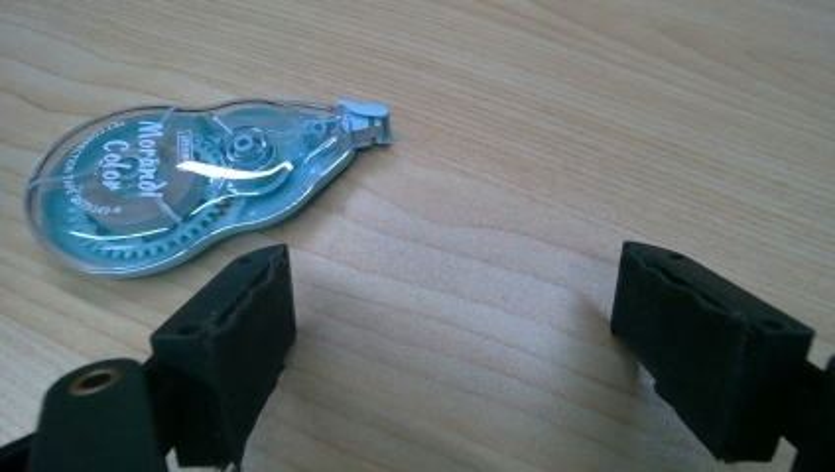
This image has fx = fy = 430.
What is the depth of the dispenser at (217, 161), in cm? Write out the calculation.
Actual size ≈ 9.2 cm
Edge pixels: (31, 229), (377, 104)
Size in the image = sqrt((377 - 31)^2 + (229 - 104)^2) = 368 px
Distance = focal length * actual size / size in the image = 430 * 9.2 / 368 = 10.7 cm
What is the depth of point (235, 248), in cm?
11.5
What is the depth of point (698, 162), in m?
0.129
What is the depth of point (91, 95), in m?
0.143
